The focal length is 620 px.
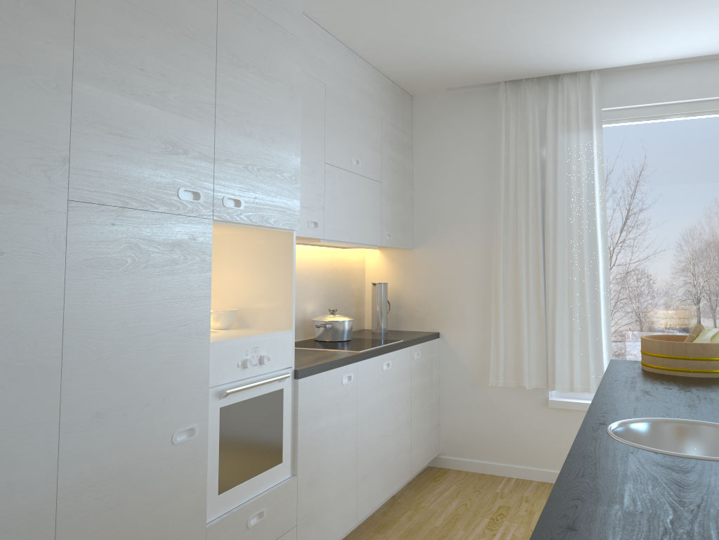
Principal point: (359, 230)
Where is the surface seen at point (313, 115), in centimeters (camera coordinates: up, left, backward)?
(61, 24, -328)

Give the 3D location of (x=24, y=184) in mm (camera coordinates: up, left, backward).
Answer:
(113, 818, -1519)

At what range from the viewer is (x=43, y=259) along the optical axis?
1560 millimetres

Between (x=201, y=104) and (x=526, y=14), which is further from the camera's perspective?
(x=526, y=14)

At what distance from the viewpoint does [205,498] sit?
6.89 ft

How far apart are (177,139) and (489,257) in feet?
9.29

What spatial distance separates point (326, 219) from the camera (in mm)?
3374

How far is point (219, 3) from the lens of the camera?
7.36ft

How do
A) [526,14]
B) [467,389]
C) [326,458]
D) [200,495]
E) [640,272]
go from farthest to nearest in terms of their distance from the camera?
[467,389] > [640,272] > [526,14] > [326,458] > [200,495]

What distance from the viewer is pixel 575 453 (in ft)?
4.67

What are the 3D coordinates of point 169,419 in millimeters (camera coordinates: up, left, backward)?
(-592, 597, -1954)

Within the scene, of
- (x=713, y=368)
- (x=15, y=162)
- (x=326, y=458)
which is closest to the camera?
(x=15, y=162)

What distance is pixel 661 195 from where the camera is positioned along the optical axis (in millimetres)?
4022

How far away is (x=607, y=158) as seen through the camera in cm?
417

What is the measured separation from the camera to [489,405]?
14.1 feet

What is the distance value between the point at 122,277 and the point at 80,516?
0.64 m

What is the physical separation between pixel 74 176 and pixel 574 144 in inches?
130

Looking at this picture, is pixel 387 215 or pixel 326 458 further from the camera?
pixel 387 215

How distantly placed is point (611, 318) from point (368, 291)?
1.72 m

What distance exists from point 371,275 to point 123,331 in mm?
3050

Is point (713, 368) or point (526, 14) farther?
point (526, 14)

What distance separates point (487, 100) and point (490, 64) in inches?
19.9

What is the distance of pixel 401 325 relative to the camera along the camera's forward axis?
4613mm
